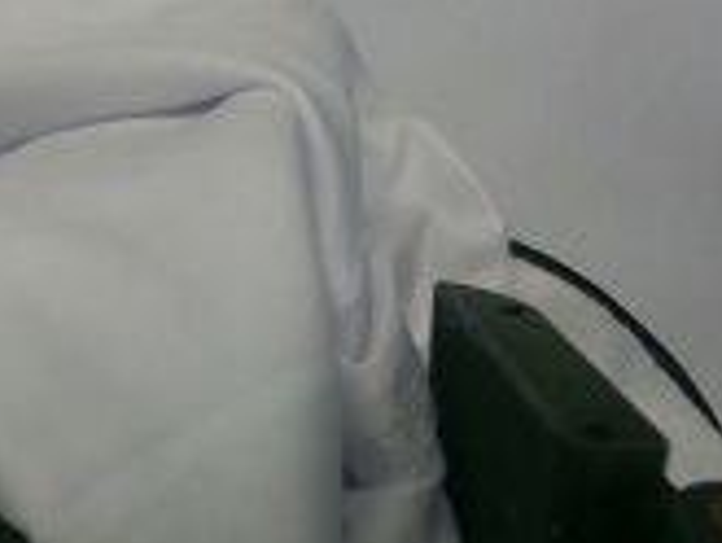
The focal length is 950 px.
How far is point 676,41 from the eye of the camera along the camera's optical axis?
0.937 feet

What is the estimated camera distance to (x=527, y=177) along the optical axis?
0.814ft

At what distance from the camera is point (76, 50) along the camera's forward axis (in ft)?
0.451

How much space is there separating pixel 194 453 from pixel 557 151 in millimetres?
187

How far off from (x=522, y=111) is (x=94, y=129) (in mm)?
154

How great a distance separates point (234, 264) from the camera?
0.098 m

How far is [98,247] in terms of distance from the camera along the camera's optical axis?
0.096 meters

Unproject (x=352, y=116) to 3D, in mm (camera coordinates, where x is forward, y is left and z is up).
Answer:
(131, 2, 21)

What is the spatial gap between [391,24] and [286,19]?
0.364 feet

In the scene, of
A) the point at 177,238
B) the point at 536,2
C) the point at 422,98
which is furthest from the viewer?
the point at 536,2

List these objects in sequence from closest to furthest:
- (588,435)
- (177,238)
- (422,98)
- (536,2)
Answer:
(588,435)
(177,238)
(422,98)
(536,2)

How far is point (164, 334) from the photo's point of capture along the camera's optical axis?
3.57 inches

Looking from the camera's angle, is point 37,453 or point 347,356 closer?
point 37,453

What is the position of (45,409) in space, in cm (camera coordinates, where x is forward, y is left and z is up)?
(8.3, 2.9, -1.2)

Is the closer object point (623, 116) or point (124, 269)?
point (124, 269)

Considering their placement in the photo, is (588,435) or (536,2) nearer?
(588,435)

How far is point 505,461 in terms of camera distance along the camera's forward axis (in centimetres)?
8.6

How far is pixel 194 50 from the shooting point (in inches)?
5.19

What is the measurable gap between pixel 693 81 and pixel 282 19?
0.556 ft

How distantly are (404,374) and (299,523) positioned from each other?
0.024 metres

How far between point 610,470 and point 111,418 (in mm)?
42

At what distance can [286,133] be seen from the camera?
117 mm

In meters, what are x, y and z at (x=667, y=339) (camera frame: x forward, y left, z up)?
(0.242, -0.072, -0.017)
